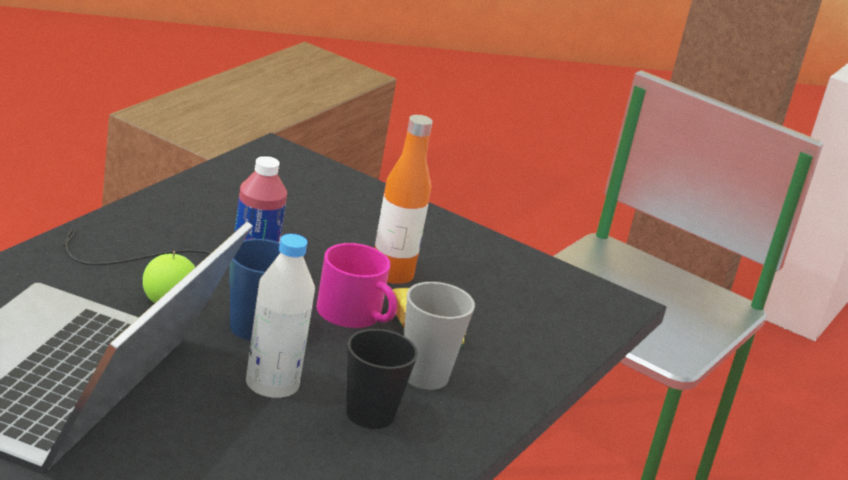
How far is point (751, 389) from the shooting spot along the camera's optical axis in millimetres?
3727

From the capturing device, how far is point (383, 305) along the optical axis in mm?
1956

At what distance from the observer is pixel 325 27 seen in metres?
5.333

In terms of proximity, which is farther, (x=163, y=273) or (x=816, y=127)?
(x=816, y=127)

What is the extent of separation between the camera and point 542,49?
552.7 cm

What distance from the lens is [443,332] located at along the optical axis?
1.751m

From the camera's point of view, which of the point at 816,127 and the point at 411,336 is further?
the point at 816,127

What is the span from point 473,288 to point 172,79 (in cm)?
294.8

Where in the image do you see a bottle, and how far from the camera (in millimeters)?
[281, 322], 1682 millimeters

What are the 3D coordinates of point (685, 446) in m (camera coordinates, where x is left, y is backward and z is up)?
(-0.608, -3.454, -0.480)

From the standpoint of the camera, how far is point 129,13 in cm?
517.8

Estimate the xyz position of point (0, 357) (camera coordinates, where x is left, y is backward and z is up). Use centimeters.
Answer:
(48.0, -168.6, -13.3)

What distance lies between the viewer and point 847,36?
5.729 m

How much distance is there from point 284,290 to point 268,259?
0.186m

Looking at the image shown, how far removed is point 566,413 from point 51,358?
1.963 m

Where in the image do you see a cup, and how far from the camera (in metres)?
(375, 382), 1.668 metres

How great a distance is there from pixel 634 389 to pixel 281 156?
1.604 meters

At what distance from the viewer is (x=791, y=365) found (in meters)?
3.867

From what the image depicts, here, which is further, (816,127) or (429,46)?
(429,46)
